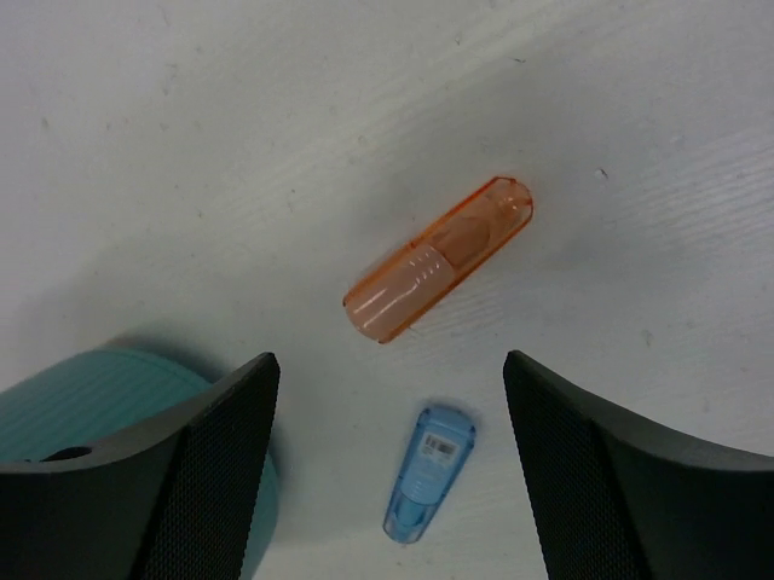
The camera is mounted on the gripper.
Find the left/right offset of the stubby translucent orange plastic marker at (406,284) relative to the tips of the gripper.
Right 0.5 cm
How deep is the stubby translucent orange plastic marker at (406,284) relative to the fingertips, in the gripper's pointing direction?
3.8 cm
